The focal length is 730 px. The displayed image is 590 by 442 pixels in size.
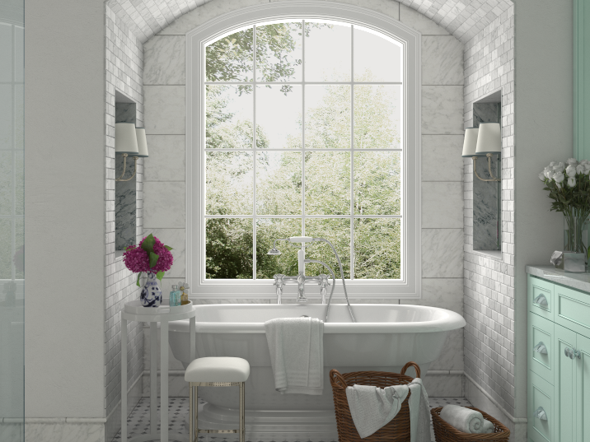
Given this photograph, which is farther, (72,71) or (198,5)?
(198,5)

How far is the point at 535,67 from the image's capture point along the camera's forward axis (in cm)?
446

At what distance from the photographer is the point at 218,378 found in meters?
4.10

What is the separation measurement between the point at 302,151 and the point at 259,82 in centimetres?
63

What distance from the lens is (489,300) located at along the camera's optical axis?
16.5 ft

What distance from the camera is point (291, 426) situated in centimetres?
476

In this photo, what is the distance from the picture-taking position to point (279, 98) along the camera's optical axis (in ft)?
35.1

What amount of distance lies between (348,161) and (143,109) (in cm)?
551

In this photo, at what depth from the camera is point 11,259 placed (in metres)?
3.09

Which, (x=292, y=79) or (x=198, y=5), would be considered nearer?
(x=198, y=5)

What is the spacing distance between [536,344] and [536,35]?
6.10 feet

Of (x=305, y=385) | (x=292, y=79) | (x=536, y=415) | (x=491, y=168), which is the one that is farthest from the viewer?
(x=292, y=79)

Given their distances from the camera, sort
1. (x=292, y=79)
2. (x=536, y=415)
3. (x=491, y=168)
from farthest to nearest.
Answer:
1. (x=292, y=79)
2. (x=491, y=168)
3. (x=536, y=415)

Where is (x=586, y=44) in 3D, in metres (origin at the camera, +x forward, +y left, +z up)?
(4.40, -1.75, 1.07)

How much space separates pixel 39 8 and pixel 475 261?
343 cm

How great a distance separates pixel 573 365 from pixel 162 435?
2308 millimetres

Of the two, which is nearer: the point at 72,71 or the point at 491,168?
the point at 72,71

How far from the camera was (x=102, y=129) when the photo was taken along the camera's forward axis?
174 inches

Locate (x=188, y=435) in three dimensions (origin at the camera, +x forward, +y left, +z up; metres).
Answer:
(4.81, 0.70, -1.40)

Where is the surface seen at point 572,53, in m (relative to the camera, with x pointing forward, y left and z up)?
(4.46, -1.69, 1.02)

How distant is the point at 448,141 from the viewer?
567 cm

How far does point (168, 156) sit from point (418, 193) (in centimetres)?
196

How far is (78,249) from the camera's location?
4437 mm
